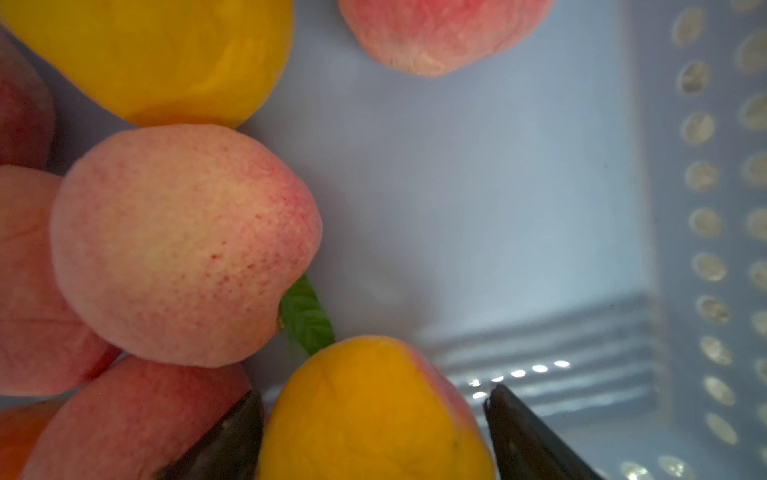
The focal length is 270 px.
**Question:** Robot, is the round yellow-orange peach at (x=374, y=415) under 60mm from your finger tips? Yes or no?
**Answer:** yes

